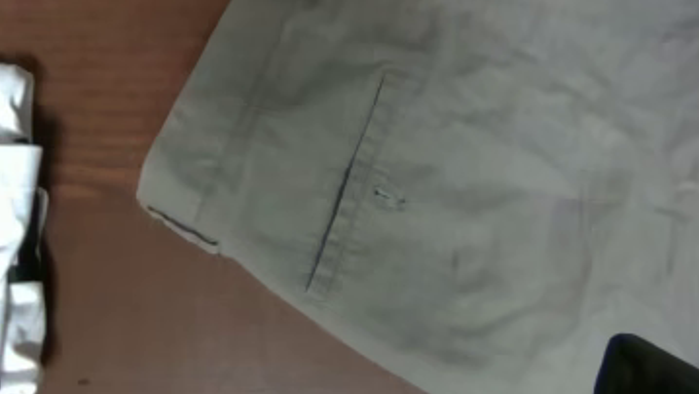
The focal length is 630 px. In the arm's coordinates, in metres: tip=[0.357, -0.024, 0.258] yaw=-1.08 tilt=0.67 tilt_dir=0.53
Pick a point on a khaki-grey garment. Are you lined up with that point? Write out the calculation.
Khaki-grey garment: at (528, 141)
Where the gripper would land, going straight down: (295, 307)
Error right in the picture: about 0.137 m
Error up in the picture: about 0.096 m
Picture right, in the arm's axes = (cos(yaw), sin(yaw)) = (cos(-1.08), sin(-1.08)) = (0.471, -0.882)
Picture up, in the arm's axes = (-sin(yaw), cos(yaw)) = (0.882, 0.471)
Move = error right * picture right + error up * picture up = 0.137 * (0.471, -0.882) + 0.096 * (0.882, 0.471) = (0.149, -0.076) m
Goal = tip + move = (0.357, -0.024) + (0.149, -0.076) = (0.506, -0.100) m
Length of the move = sqrt(0.149^2 + (-0.076)^2) = 0.167 m
Lined up (within 0.02 m)? 0.167 >= 0.02, so no
